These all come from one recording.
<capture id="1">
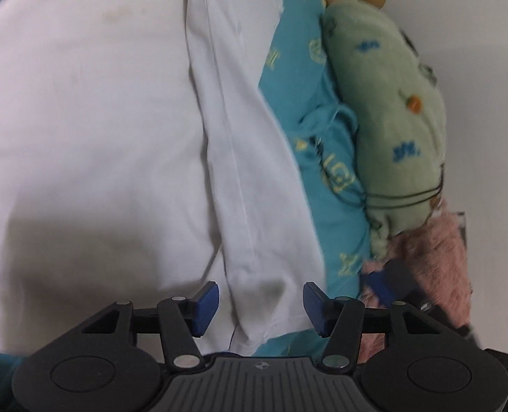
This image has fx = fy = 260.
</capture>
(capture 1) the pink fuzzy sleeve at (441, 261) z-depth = 16 inches
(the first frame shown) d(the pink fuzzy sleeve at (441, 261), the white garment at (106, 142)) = 22 inches
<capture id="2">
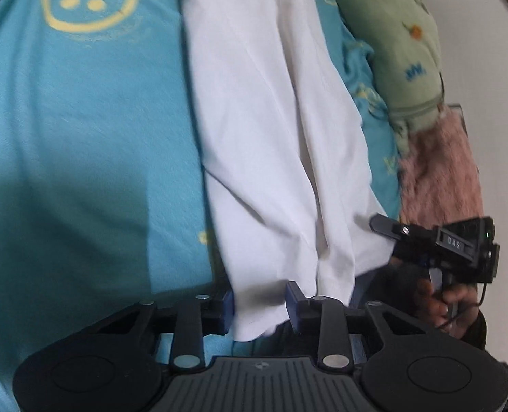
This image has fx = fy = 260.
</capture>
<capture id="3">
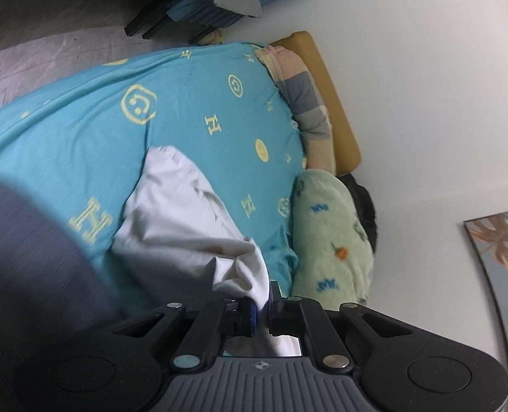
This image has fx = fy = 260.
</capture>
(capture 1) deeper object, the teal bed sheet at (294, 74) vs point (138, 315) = the teal bed sheet at (294, 74)
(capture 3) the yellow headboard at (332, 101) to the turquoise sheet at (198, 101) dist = 39 inches
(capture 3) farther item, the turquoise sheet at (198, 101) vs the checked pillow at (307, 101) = the checked pillow
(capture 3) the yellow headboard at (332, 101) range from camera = 50 inches
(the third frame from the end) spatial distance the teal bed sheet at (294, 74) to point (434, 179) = 14 inches
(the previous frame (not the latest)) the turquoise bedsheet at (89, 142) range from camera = 4 inches
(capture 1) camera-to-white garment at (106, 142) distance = 5 inches
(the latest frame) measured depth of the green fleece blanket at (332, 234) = 29 inches
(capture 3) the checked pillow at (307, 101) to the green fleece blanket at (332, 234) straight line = 23 inches
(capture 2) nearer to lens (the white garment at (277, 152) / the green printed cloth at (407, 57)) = the white garment
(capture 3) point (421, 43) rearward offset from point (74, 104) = 28 inches
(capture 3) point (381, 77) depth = 46 inches
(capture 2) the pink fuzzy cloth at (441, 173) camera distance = 20 inches
